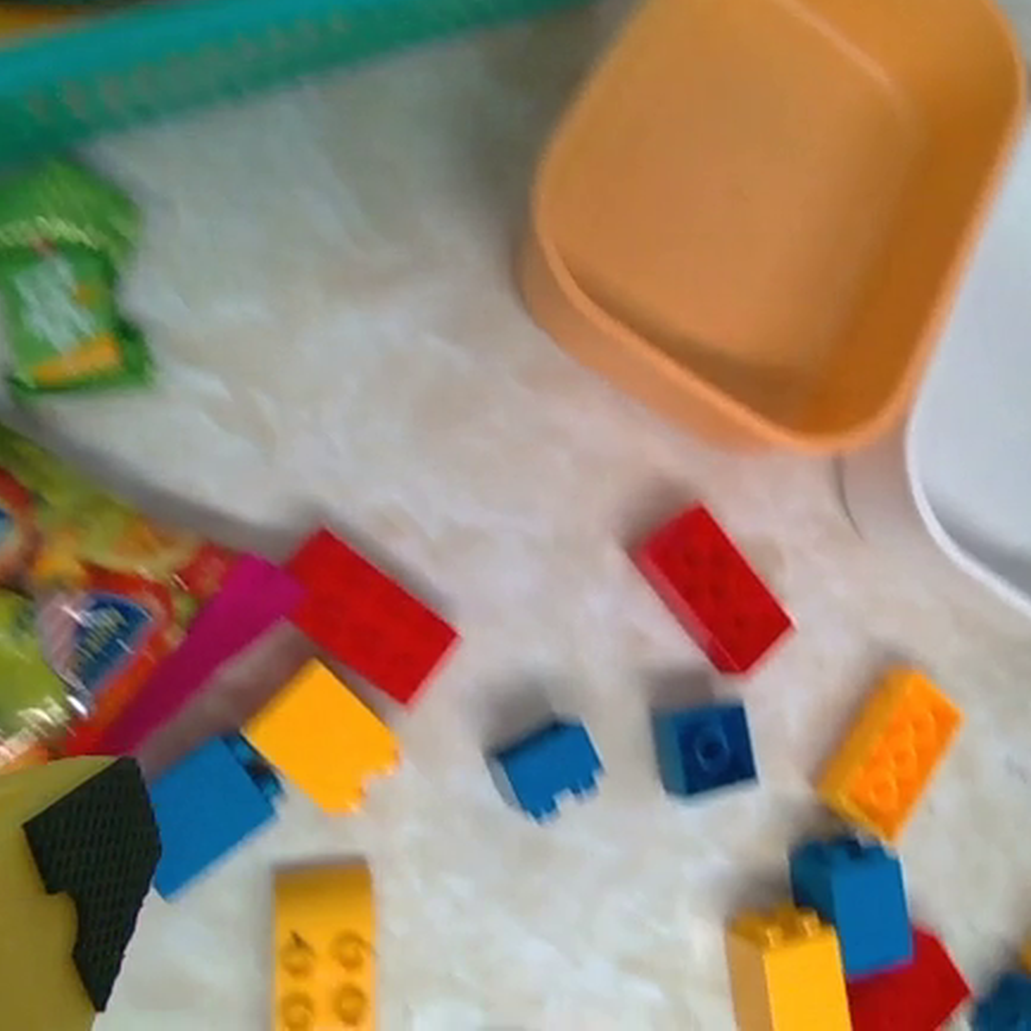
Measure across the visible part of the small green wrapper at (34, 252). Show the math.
Real span ≈ 7.5 cm
Opposite edges: (27, 167), (48, 392)
Apparent span = √((48 − 27)² + (392 − 167)²) = 226 px
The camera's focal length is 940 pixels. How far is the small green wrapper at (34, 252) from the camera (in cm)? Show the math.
Depth = focal length × real span / apparent span = 940 × 7.5 / 226 = 31.2 cm
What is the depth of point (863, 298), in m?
0.426
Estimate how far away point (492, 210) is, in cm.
38.3
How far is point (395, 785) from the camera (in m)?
0.332
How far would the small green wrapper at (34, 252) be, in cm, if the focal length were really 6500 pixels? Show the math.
Depth = focal length × real span / apparent span = 6500 × 7.5 / 226 = 215.7 cm
